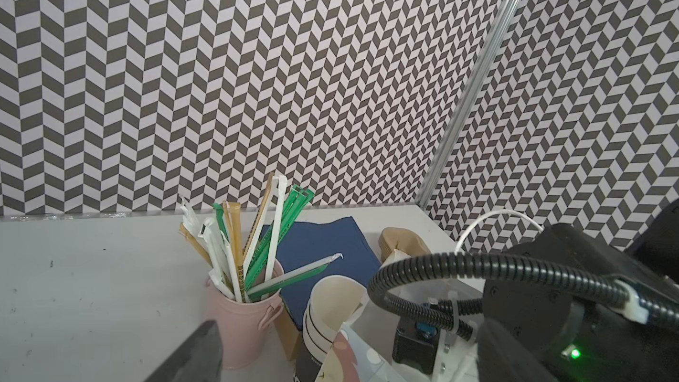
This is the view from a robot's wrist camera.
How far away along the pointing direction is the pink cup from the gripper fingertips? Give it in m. About 0.202 metres.
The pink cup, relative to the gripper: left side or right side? Left.
